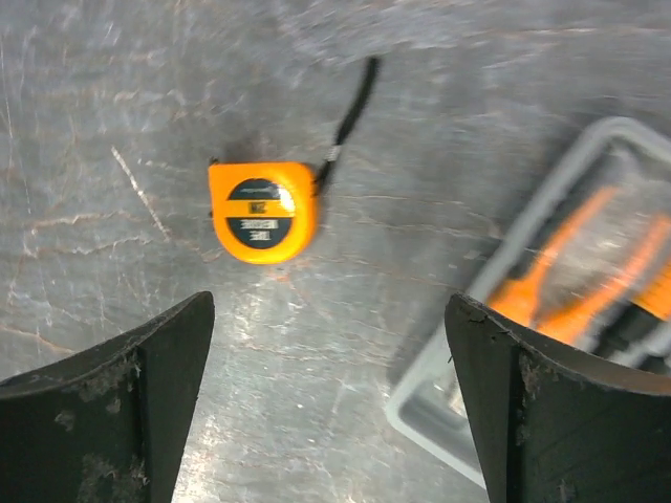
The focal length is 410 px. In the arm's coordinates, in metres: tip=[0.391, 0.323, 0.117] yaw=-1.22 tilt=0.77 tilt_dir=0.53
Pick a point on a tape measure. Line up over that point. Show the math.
Tape measure: pixel (263, 210)
Spot straight below the gripper: (356, 260)
Gap right in the picture ≈ -0.050 m
Gap up in the picture ≈ 0.030 m
Picture right, in the arm's axes = (cos(yaw), sin(yaw)) = (cos(-1.22), sin(-1.22)) = (0.344, -0.939)
Picture up, in the arm's axes = (-sin(yaw), cos(yaw)) = (0.939, 0.344)
Move = gap right × picture right + gap up × picture up = -0.050 × (0.344, -0.939) + 0.030 × (0.939, 0.344) = (0.011, 0.057) m
Goal = tip + move = (0.391, 0.323) + (0.011, 0.057) = (0.402, 0.380) m
Length of the move = √(0.011² + 0.057²) = 0.058 m
Lined up already (within 0.02 m)? 0.058 ≥ 0.02, so no
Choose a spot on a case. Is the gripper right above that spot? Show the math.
Case: pixel (587, 284)
Spot straight below the gripper: (356, 260)
Gap right in the picture ≈ 0.119 m
Gap up in the picture ≈ -0.006 m
Picture right, in the arm's axes = (cos(yaw), sin(yaw)) = (cos(-1.22), sin(-1.22)) = (0.344, -0.939)
Picture up, in the arm's axes = (-sin(yaw), cos(yaw)) = (0.939, 0.344)
Move = gap right × picture right + gap up × picture up = 0.119 × (0.344, -0.939) + (-0.006) × (0.939, 0.344) = (0.035, -0.114) m
Goal = tip + move = (0.391, 0.323) + (0.035, -0.114) = (0.426, 0.209) m
Length of the move = √(0.035² + (-0.114)²) = 0.119 m
Lined up (within 0.02 m)? 0.119 ≥ 0.02, so no
